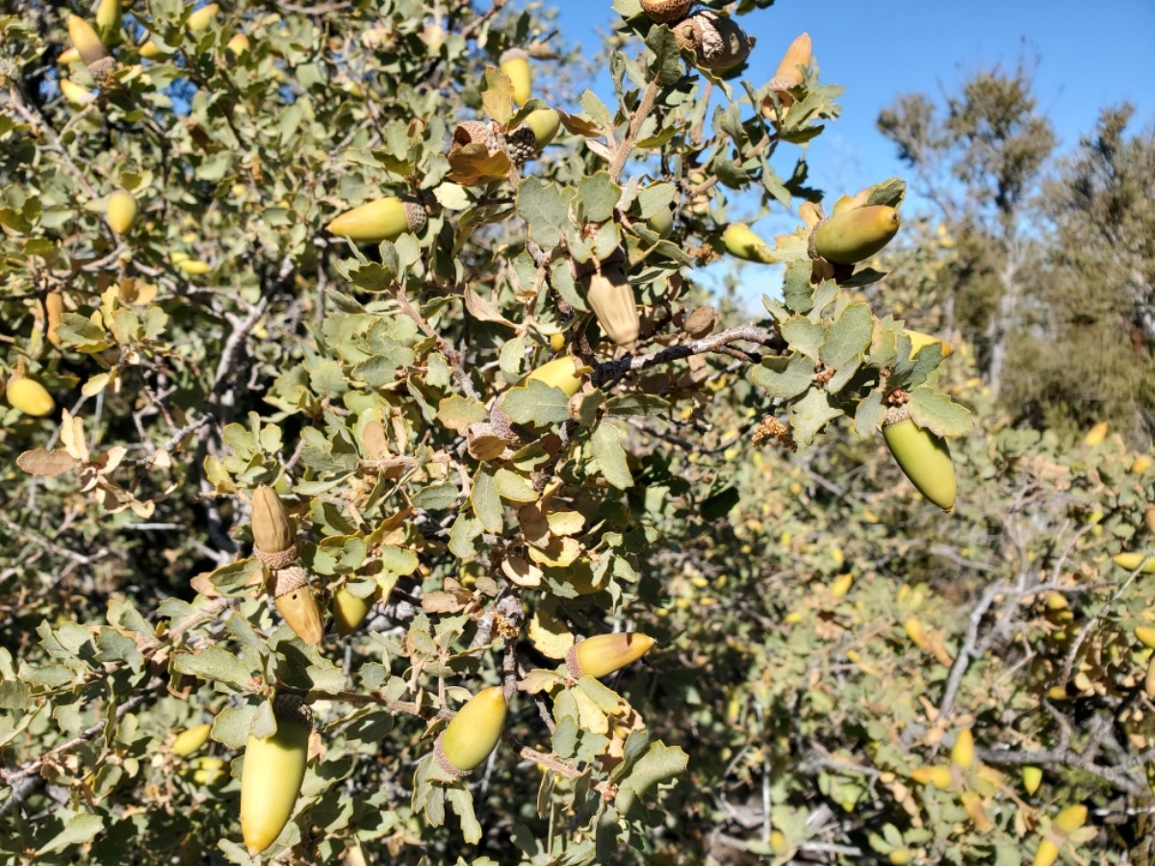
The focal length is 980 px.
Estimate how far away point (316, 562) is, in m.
0.223
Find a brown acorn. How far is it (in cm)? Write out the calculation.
Position in the image: (271, 530)
Edge pixels: (262, 484), (279, 568)
Size in pixels = sqrt((279 - 262)**2 + (568 - 484)**2) = 86 px
Physical size ~ 1.9 cm
Depth = focal length * physical size / size in pixels = 980 * 1.9 / 86 = 21.7 cm
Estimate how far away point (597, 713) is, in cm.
21.7
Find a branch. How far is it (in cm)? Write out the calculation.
Position in the image: (682, 352)
Edge pixels: (590, 377), (775, 334)
Size in pixels = sqrt((775 - 590)**2 + (377 - 334)**2) = 190 px
Physical size ~ 4.0 cm
Depth = focal length * physical size / size in pixels = 980 * 4.0 / 190 = 20.6 cm
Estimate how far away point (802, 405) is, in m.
0.189
